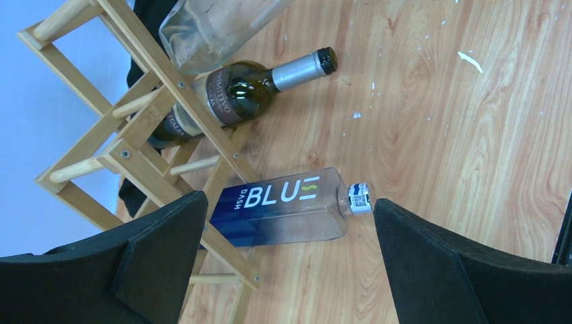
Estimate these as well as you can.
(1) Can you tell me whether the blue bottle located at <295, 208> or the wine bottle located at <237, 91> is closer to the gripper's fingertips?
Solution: blue bottle
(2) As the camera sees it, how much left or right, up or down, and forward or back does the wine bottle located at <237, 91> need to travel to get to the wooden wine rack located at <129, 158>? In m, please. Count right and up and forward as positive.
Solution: (-0.071, -0.078, -0.095)
